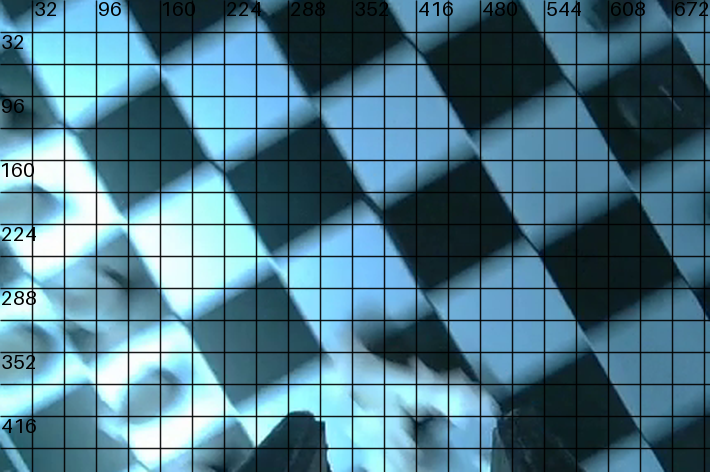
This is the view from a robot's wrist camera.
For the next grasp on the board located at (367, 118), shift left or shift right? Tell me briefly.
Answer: Confirmed: left.
